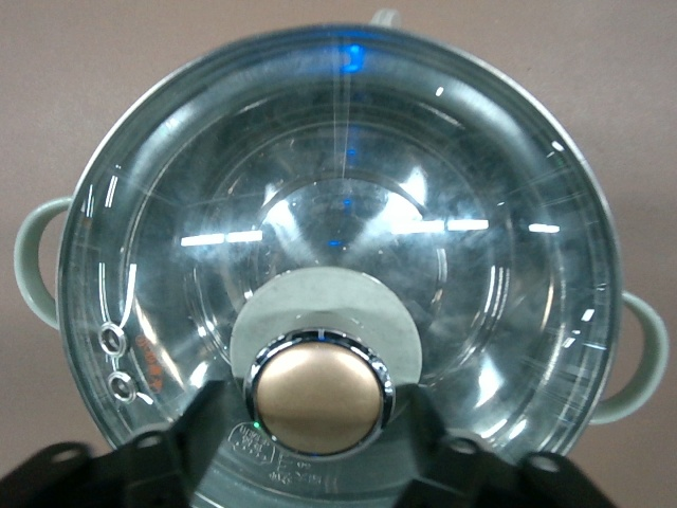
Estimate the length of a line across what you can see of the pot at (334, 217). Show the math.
Real span ≈ 23.3 cm
Edge pixels: (85, 404), (582, 155)
Span in pixels = √((582 − 85)² + (404 − 155)²) = 556 px
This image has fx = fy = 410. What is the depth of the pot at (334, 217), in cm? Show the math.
Distance = focal length × real span / span in pixels = 410 × 23.3 / 556 = 17.2 cm
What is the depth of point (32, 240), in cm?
19.0
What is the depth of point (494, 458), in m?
0.111
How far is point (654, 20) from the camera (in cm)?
26.4
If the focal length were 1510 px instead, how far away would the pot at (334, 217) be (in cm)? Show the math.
Distance = focal length × real span / span in pixels = 1510 × 23.3 / 556 = 63.3 cm
